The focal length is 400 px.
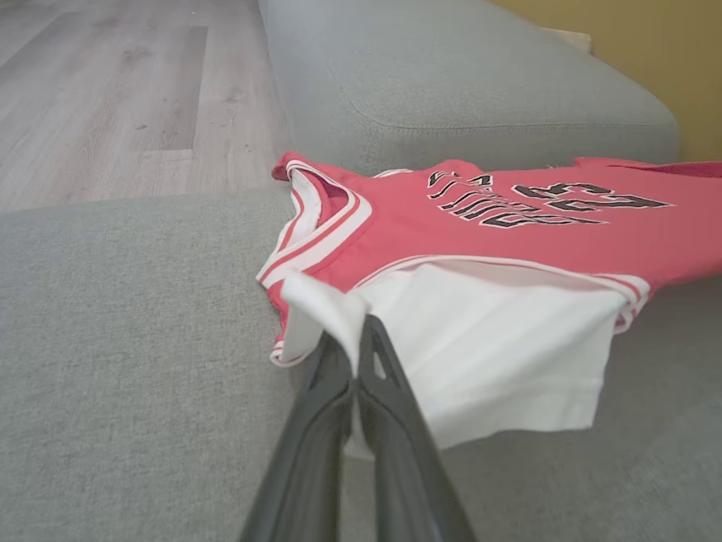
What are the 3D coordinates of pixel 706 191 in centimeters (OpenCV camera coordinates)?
(24.8, -5.7, 28.8)

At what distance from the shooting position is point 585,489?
0.159 meters

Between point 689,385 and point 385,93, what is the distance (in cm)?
47.8

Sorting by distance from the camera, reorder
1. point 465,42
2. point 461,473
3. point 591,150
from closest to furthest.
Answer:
point 461,473 → point 591,150 → point 465,42

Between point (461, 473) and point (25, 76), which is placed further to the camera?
point (25, 76)

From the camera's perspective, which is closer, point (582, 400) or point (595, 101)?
point (582, 400)

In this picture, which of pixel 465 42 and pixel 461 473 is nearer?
pixel 461 473

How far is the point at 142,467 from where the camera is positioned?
0.154m

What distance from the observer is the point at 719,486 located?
16.2 cm

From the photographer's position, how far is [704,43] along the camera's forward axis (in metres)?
0.640

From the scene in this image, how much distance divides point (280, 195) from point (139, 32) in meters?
2.014

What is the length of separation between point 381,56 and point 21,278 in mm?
562

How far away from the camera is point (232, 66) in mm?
1560

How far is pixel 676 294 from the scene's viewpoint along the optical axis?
246 mm

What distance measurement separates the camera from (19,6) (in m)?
2.032

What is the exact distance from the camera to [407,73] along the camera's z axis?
0.578 m

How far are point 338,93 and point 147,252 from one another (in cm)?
42.7

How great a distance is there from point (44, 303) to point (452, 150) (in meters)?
0.466

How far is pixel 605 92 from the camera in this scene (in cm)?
61.8

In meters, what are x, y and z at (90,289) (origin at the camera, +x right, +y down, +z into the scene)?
(-0.156, 0.011, 0.226)

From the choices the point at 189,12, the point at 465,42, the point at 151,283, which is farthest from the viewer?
the point at 189,12

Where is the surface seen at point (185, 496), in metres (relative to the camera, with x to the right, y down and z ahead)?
(-0.067, 0.087, 0.147)

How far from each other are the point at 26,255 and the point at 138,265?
80 mm
